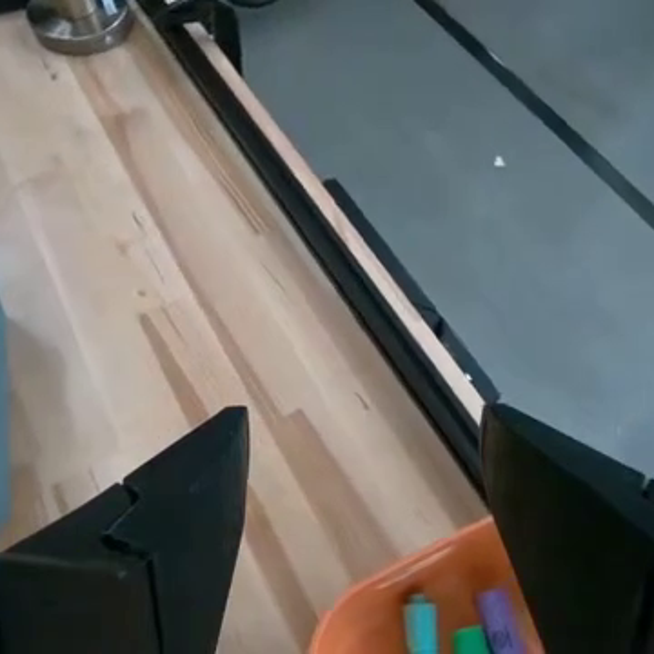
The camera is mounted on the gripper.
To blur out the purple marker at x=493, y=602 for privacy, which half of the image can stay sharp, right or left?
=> left
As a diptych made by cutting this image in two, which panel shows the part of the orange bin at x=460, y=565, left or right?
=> right
